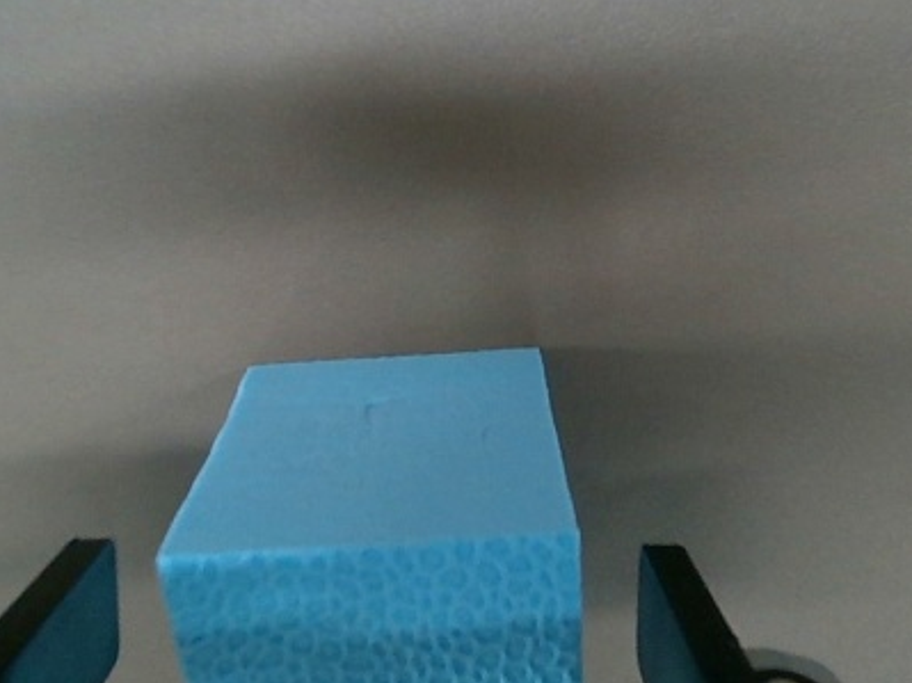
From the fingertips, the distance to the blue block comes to 1.8 in.
